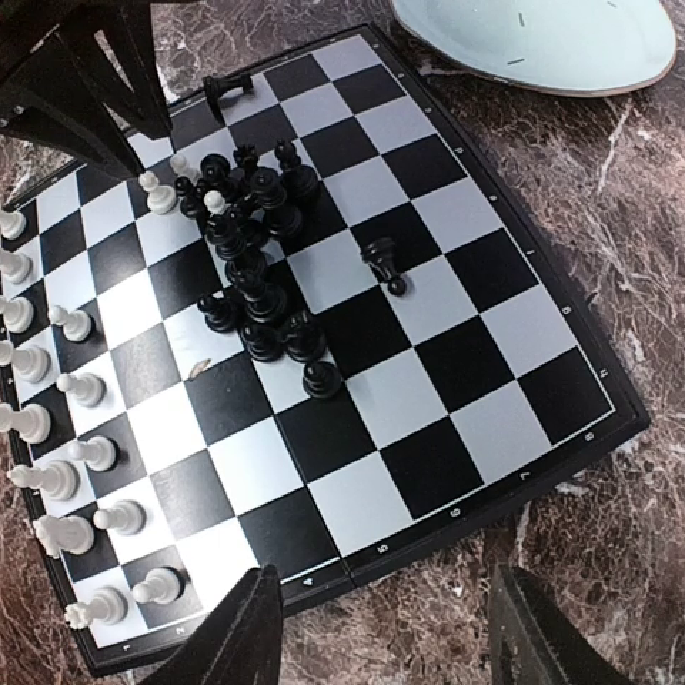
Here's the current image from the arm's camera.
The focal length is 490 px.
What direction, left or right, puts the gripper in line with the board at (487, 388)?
Right.
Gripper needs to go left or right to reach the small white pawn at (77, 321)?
Left.
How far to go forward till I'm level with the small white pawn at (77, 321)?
12.6 centimeters.
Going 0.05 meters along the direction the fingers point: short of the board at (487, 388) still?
Yes.
